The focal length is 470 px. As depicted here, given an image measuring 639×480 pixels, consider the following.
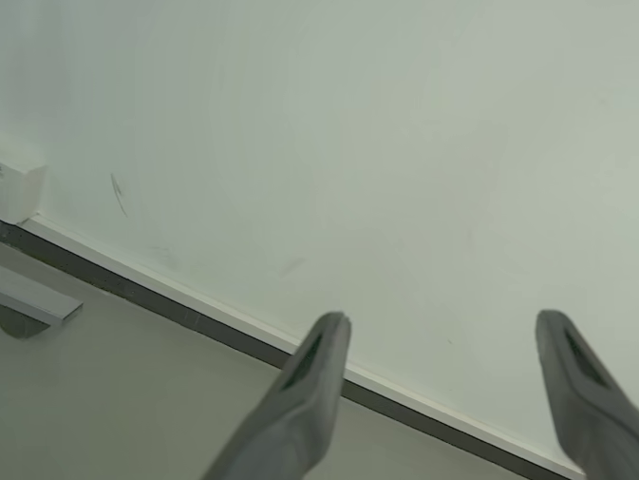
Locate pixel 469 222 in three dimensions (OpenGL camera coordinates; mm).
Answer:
(209, 26, -628)

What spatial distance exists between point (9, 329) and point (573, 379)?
763 mm

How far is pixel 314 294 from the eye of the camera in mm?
737

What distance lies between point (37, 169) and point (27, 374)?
280 mm

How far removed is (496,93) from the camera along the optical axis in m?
0.557

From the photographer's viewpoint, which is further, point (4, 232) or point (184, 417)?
point (4, 232)

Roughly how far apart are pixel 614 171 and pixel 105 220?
2.398ft

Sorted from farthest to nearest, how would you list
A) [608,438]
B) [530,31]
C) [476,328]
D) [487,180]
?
1. [476,328]
2. [487,180]
3. [530,31]
4. [608,438]

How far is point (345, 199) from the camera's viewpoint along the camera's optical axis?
2.169ft

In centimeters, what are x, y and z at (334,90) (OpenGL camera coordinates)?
(2.2, 18.6, -61.0)

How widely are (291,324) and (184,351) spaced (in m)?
0.170

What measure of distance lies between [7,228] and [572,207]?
0.807 metres

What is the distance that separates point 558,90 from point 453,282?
0.298 metres

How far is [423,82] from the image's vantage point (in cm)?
57.6

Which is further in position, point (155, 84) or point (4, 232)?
point (4, 232)

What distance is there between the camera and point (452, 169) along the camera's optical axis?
60.6 cm

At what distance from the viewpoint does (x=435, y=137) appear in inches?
23.51

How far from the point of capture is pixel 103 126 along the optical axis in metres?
0.709

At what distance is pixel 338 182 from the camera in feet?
2.148

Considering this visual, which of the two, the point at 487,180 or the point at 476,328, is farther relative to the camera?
the point at 476,328

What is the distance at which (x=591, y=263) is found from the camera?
0.602m

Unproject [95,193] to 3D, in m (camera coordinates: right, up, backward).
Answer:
(-0.314, 0.064, -0.755)

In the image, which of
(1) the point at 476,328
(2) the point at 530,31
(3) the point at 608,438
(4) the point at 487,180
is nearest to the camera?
(3) the point at 608,438
